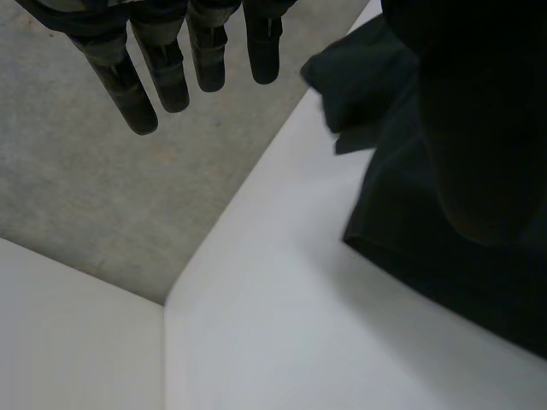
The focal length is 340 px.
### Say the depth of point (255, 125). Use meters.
0.623 m

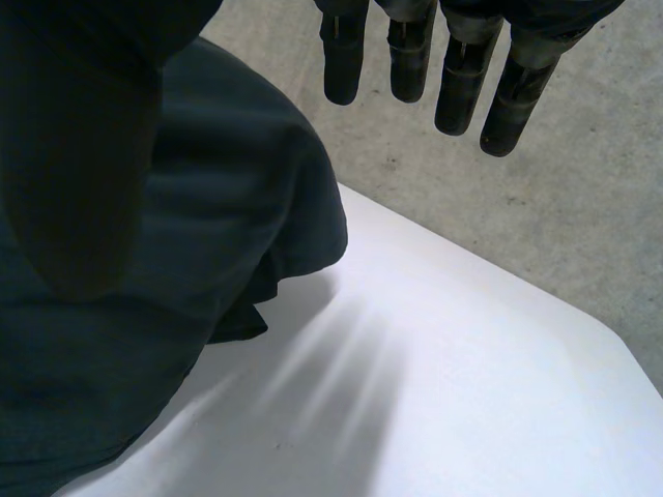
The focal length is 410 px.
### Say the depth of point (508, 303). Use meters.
0.583 m

